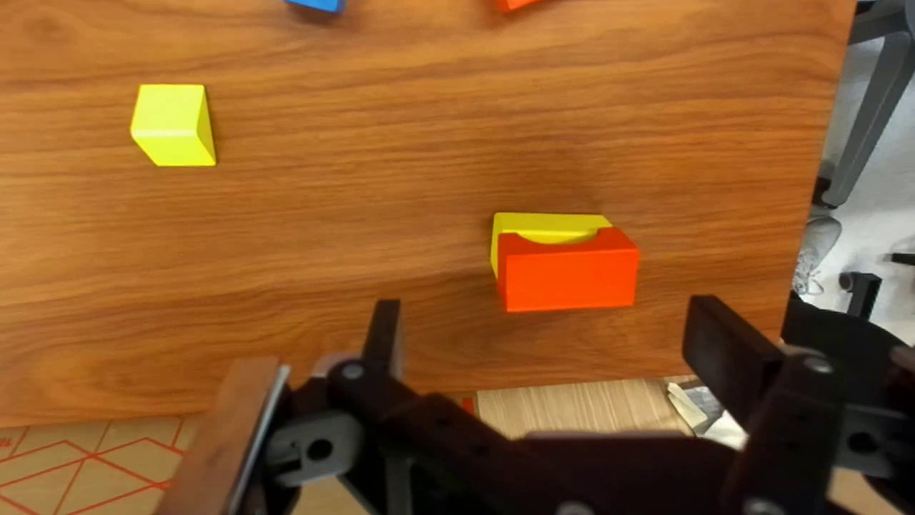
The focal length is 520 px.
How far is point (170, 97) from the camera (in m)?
0.248
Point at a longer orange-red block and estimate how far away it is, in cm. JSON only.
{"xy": [576, 276], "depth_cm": 25.2}
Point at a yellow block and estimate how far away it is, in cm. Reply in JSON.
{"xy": [169, 126], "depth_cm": 24.2}
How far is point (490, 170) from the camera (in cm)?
28.4
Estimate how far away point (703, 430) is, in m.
0.348
